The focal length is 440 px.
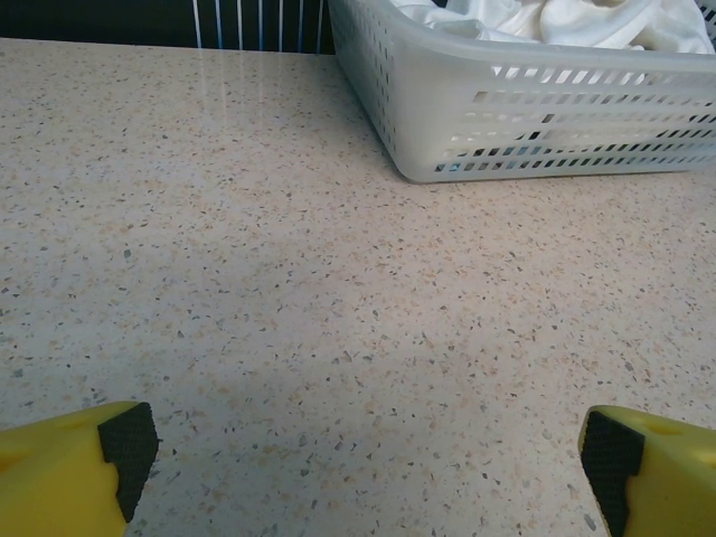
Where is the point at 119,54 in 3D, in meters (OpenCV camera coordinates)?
(-0.194, -0.173, 0.349)

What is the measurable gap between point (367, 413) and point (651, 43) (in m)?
0.290

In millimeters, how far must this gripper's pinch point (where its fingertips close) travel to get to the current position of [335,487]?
80

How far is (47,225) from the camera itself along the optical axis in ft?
0.718

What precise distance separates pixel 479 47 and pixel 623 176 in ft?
0.725

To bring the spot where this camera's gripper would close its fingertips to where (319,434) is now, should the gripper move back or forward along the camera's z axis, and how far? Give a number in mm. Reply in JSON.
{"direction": "forward", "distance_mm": 77}

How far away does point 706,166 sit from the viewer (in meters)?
0.375

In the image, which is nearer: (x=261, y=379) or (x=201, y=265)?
(x=261, y=379)

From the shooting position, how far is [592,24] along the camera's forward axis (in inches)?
10.27

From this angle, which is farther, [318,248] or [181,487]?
[318,248]

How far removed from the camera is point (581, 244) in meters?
0.275

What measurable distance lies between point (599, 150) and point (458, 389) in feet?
0.691

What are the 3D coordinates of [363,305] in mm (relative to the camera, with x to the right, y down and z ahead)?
(3, 19, 215)

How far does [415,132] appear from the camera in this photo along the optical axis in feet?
0.817

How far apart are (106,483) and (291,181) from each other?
215 mm

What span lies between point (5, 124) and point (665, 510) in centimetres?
35.7

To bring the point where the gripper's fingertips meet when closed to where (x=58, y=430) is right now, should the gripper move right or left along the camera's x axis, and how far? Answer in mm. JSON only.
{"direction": "left", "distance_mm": 54}

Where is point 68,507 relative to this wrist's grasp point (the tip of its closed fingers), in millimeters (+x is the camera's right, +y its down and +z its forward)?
(-48, 4, -24)

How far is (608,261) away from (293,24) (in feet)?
1.100

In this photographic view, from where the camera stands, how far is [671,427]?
0.252ft

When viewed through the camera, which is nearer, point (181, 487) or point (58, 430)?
point (58, 430)

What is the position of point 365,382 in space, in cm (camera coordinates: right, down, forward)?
(0.3, 4.9, 18.8)

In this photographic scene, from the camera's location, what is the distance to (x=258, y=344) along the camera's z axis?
0.632 ft

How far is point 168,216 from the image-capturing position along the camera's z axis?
236mm

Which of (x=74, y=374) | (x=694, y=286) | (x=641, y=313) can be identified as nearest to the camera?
(x=74, y=374)

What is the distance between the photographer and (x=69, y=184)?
24.1cm

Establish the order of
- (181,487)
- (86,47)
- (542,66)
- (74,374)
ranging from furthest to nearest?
(86,47)
(542,66)
(74,374)
(181,487)
